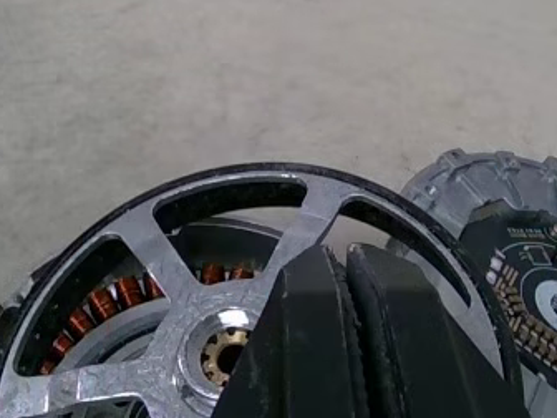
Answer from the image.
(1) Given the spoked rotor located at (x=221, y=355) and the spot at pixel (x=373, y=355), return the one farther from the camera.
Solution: The spoked rotor located at (x=221, y=355).
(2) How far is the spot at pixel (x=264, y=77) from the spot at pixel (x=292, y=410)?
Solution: Around 0.148m.
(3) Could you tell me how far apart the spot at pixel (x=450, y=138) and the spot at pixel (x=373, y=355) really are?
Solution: Around 0.126m.
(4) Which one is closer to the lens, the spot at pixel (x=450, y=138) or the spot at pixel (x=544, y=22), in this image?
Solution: The spot at pixel (x=450, y=138).
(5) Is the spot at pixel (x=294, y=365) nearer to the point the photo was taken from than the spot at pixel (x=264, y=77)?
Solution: Yes.
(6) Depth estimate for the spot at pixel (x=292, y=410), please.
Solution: Around 0.062m.
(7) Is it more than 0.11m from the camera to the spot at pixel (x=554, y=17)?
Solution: Yes.
